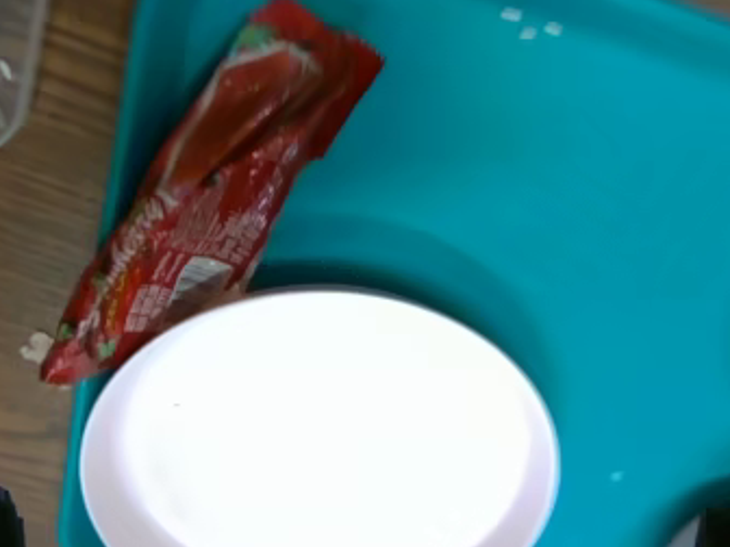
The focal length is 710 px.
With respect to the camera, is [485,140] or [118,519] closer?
[485,140]

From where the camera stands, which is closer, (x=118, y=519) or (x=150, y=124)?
(x=150, y=124)

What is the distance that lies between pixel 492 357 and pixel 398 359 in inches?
1.39

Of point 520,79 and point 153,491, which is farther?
point 153,491

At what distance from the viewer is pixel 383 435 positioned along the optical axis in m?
0.289

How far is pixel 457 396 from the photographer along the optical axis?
280mm

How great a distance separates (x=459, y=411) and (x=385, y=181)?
0.333ft

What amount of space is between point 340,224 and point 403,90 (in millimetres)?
51

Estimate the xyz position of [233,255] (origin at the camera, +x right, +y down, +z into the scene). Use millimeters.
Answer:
(-43, -6, 232)

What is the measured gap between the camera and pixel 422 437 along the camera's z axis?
290 mm

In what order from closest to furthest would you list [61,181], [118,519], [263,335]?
[61,181] → [263,335] → [118,519]

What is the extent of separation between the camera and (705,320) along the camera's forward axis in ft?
0.896

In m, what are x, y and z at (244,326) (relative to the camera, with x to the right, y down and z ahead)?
(-0.044, 0.019, 0.258)

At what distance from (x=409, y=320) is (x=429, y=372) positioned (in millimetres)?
28

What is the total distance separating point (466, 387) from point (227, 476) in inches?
4.23

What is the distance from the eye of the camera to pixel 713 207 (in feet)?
0.823

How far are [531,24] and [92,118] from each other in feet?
0.472

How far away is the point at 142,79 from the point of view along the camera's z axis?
209 mm

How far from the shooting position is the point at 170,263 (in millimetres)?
224

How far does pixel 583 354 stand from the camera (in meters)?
0.279

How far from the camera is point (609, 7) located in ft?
0.698

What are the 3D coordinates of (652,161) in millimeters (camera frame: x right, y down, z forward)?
(99, -38, 242)

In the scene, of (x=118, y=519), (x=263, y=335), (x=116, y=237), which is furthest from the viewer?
(x=118, y=519)
